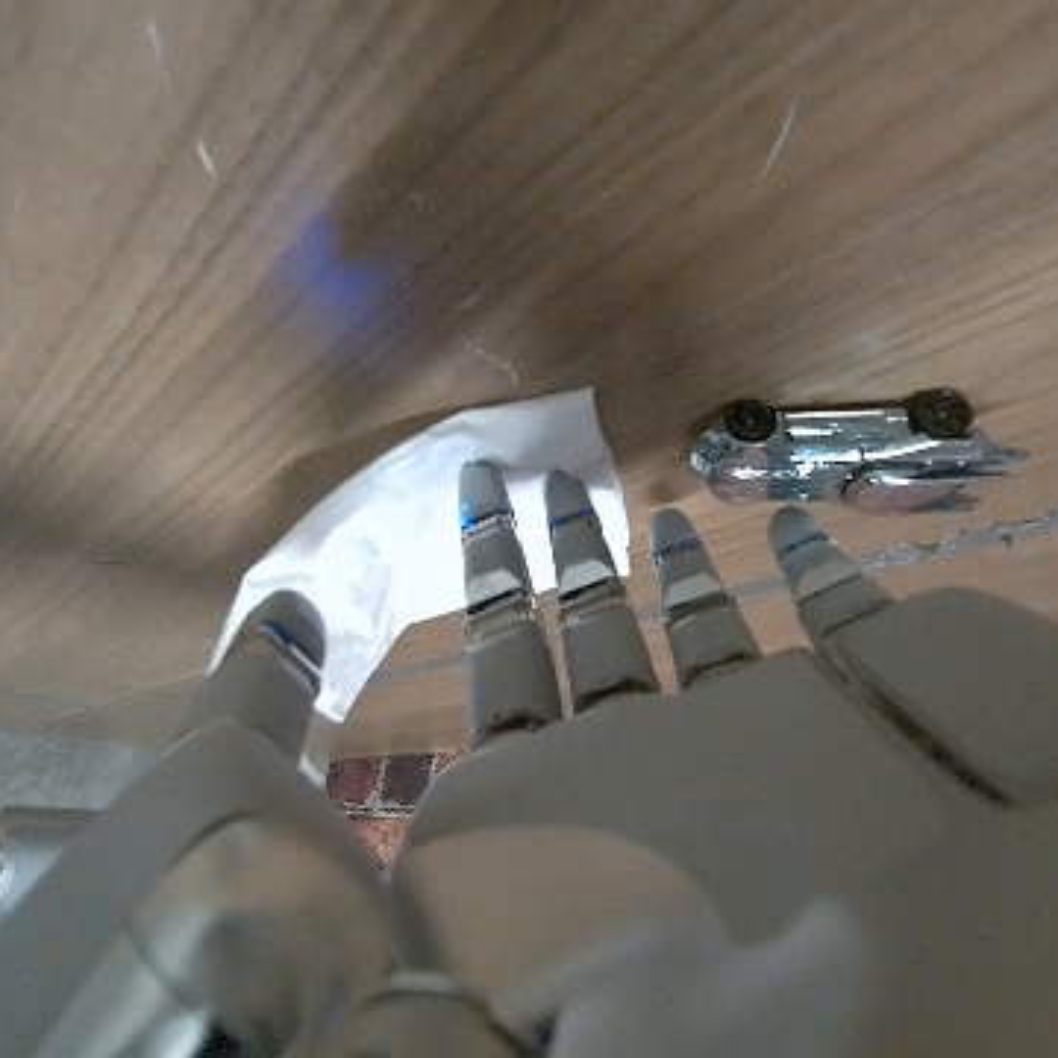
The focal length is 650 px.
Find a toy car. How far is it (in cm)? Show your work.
Location: (850, 445)
Edge pixels: (855, 404), (860, 507)
Span in the image = sqrt((860 - 855)**2 + (507 - 404)**2) = 103 px
True span ~ 2.5 cm
Distance from the camera = focal length * true span / span in the image = 650 * 2.5 / 103 = 15.8 cm
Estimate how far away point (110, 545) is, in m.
0.26
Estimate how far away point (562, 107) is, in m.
0.10
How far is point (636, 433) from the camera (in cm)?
17.9
